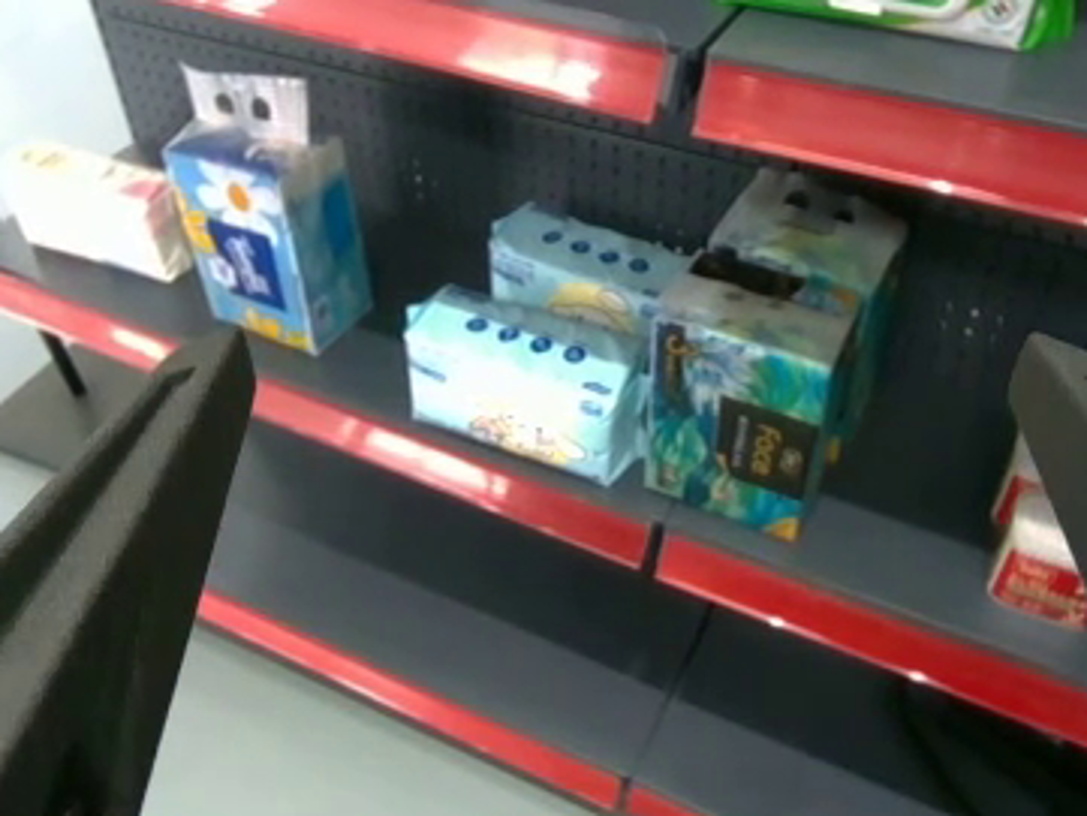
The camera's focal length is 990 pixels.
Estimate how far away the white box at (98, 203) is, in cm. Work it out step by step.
Real size ~ 11.2 cm
Edges: (83, 258), (111, 157)
Size in the image = sqrt((111 - 83)**2 + (258 - 157)**2) = 105 px
Distance from the camera = focal length * real size / size in the image = 990 * 11.2 / 105 = 105.6 cm
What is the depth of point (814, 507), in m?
0.81
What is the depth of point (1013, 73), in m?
0.52
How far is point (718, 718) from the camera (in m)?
1.07
